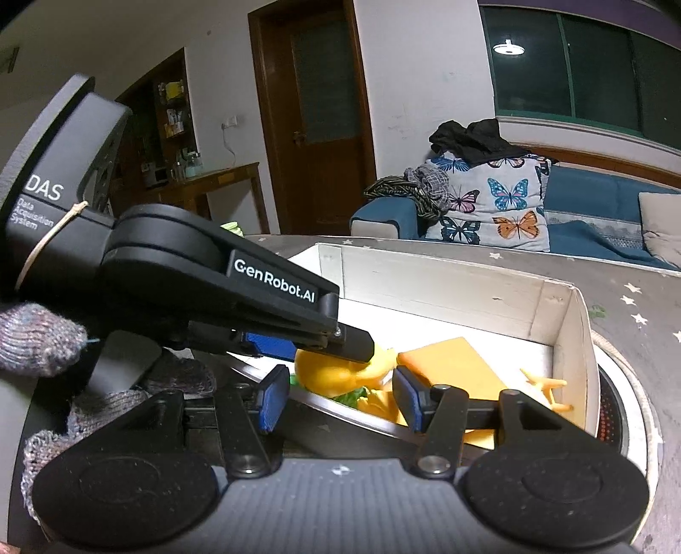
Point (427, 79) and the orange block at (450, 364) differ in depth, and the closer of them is the orange block at (450, 364).
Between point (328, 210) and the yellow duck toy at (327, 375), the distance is 2.430 m.
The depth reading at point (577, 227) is 1.319 m.
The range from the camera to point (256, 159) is 2.325 m.
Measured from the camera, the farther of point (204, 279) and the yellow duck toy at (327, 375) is the yellow duck toy at (327, 375).
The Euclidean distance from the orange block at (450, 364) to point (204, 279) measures 0.131 m.
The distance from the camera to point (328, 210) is 2.487 m.
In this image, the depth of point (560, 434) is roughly 0.057 m.
